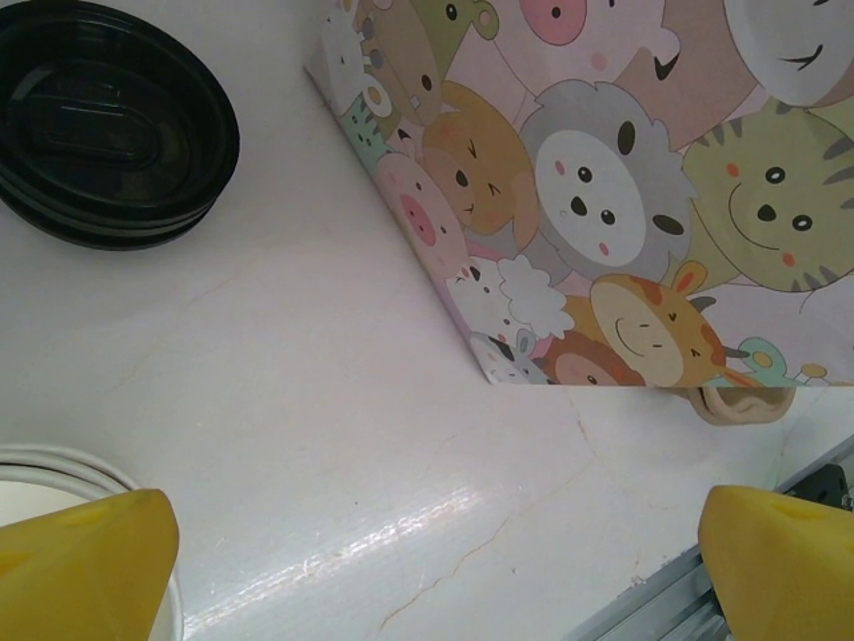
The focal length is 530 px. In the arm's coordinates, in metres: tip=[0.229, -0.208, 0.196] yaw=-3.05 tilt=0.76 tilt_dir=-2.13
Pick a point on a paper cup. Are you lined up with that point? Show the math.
Paper cup: pixel (67, 465)
Where the gripper would land if lowered straight down: (249, 439)
Gap right in the picture ≈ -0.071 m
Gap up in the picture ≈ -0.005 m
Picture right, in the arm's axes = (cos(yaw), sin(yaw)) = (cos(-3.05), sin(-3.05)) = (-0.996, -0.091)
Picture up, in the arm's axes = (-sin(yaw), cos(yaw)) = (0.091, -0.996)
Move = gap right · picture right + gap up · picture up = -0.071 · (-0.996, -0.091) + (-0.005) · (0.091, -0.996) = (0.070, 0.011) m
Target = tip + move = (0.229, -0.208) + (0.070, 0.011) = (0.299, -0.197) m
Distance to move = √(0.070² + 0.011²) = 0.071 m
Lined up (within 0.02 m)? 0.071 ≥ 0.02, so no
